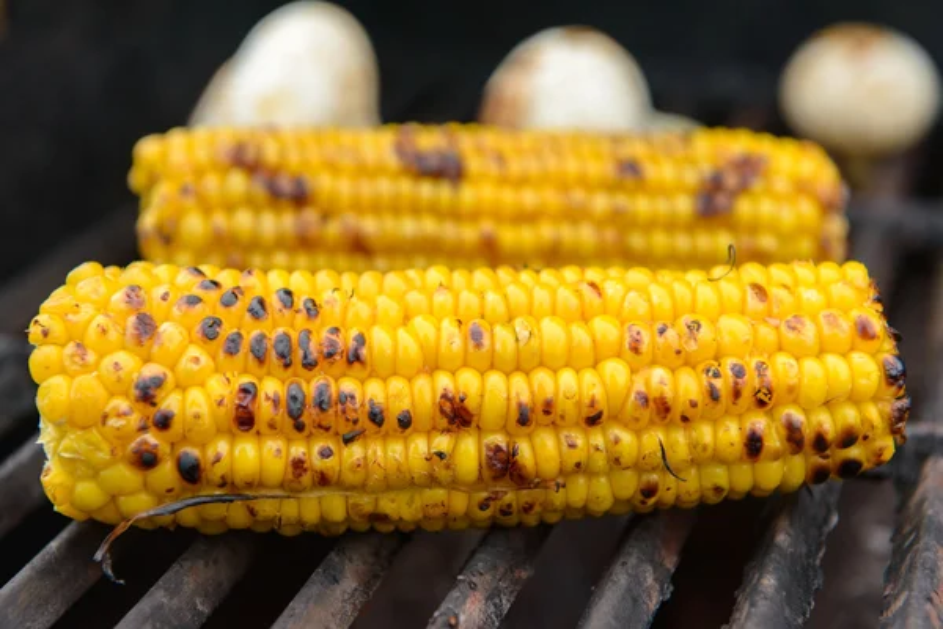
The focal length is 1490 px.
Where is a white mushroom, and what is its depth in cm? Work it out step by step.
Location: (568, 84)
Edges: (486, 85), (646, 84)
Apparent span = √((646 − 486)² + (85 − 84)²) = 160 px
Actual span ≈ 4.2 cm
Depth = focal length × actual span ÷ apparent span = 1490 × 4.2 ÷ 160 = 39.1 cm
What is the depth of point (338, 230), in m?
0.322
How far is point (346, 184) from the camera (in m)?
0.324
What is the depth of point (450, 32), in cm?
48.2
